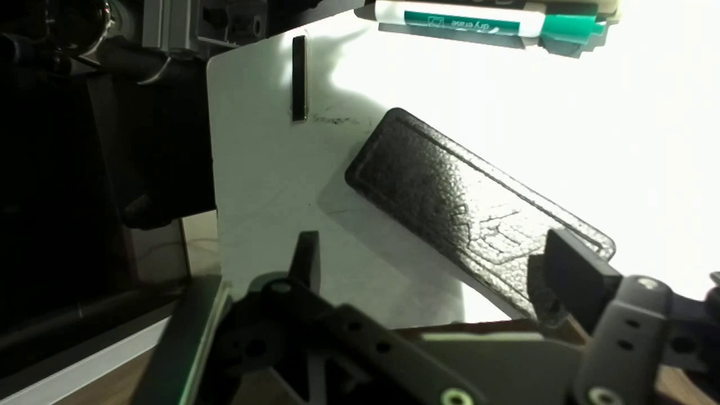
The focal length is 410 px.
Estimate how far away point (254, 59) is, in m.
0.28
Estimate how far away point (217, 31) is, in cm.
29.3
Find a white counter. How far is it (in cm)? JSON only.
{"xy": [259, 169], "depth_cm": 27.4}
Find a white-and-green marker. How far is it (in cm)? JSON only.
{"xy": [472, 22], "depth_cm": 22.5}
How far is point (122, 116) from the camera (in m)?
0.35
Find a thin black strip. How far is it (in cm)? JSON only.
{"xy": [299, 78], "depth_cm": 26.6}
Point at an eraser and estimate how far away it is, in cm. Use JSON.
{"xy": [417, 179], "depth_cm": 21.0}
